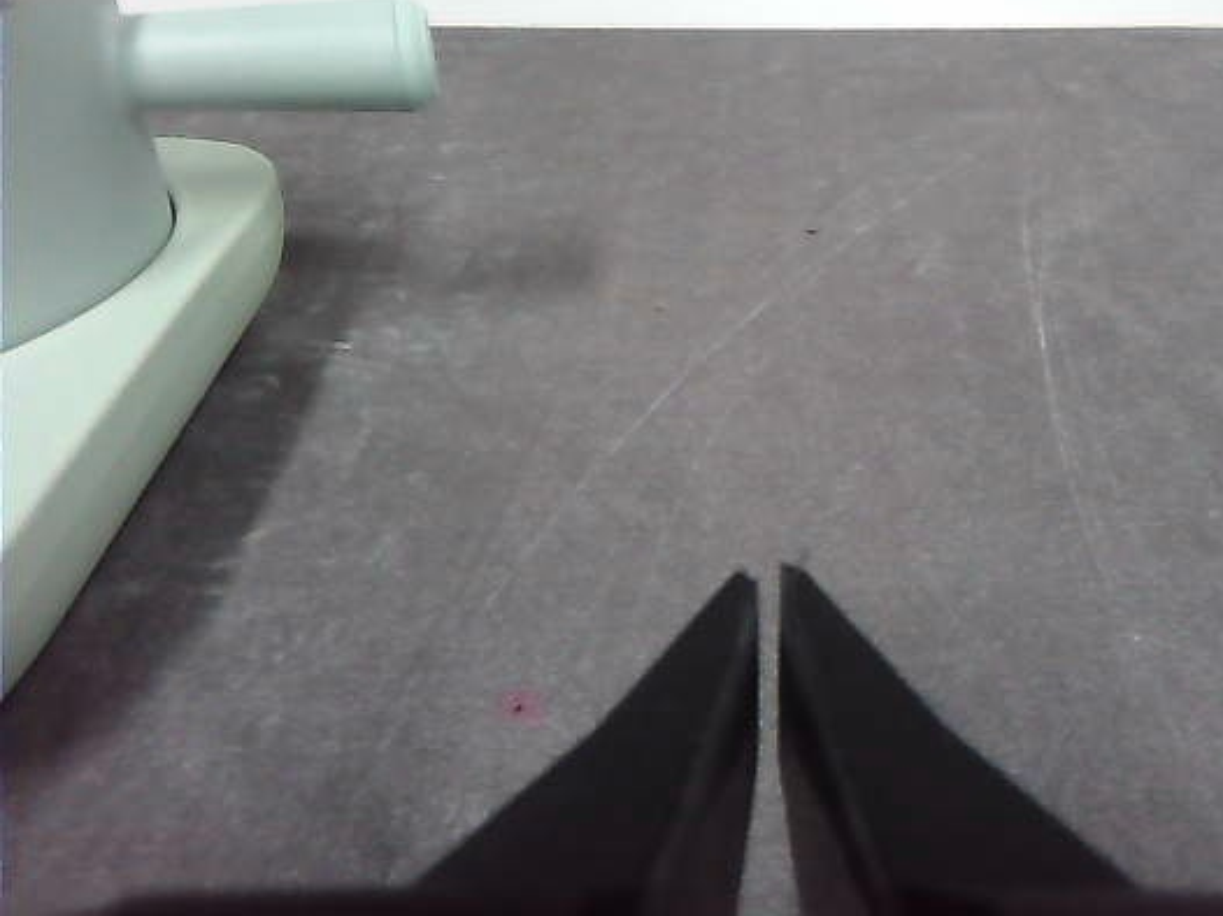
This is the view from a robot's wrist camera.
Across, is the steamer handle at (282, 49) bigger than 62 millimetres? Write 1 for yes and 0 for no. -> 0
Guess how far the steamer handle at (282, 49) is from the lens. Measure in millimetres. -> 288
